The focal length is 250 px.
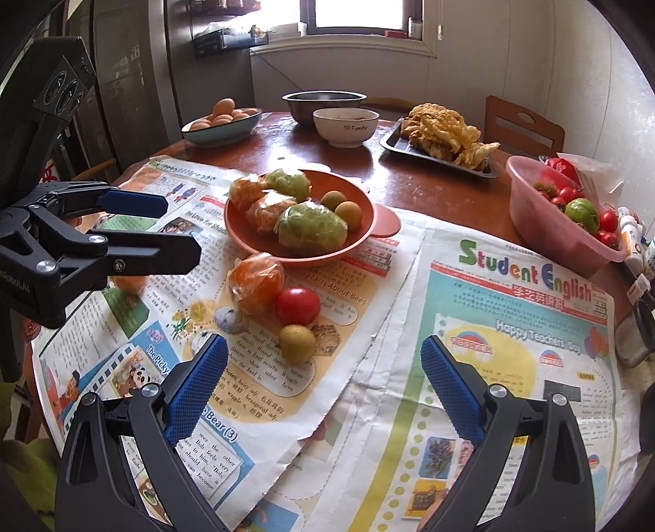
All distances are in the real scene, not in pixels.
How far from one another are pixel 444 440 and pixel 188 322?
0.195m

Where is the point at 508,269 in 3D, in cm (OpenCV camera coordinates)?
(17.7, 0.0, 19.5)

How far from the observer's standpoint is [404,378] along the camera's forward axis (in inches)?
5.59

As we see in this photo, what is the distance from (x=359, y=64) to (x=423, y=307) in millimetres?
1225

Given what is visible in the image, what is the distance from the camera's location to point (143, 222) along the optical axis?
0.871 feet

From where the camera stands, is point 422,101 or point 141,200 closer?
point 141,200

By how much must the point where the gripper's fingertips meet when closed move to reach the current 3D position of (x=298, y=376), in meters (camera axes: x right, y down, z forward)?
(-0.017, 0.029, 0.016)

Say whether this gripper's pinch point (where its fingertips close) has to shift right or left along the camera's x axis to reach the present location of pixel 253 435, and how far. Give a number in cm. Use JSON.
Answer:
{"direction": "left", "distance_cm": 4.2}

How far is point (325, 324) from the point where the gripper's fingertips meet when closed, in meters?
0.042

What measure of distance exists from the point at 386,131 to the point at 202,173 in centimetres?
39.7

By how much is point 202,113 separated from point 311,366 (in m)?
1.068

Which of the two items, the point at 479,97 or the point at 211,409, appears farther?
the point at 479,97

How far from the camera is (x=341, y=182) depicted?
0.260m

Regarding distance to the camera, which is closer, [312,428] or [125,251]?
[125,251]

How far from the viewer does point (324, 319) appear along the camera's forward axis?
0.173m

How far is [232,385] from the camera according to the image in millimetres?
139

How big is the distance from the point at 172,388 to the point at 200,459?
8.0 cm

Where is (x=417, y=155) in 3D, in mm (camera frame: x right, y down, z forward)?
(142, -176, 338)

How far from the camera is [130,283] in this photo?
173 mm

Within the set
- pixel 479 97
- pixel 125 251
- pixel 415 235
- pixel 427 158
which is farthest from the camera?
pixel 479 97

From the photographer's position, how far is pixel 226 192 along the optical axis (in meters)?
0.290

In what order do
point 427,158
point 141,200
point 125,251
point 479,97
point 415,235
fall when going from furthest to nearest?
point 479,97
point 427,158
point 415,235
point 141,200
point 125,251

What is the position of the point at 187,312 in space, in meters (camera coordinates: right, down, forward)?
(-0.108, 0.034, 0.176)

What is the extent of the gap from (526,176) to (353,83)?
1.048 meters

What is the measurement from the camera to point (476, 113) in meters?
0.871

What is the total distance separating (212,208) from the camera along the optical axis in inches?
10.59

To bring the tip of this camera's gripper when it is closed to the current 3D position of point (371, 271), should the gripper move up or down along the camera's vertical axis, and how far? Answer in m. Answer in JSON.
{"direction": "up", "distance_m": 0.036}
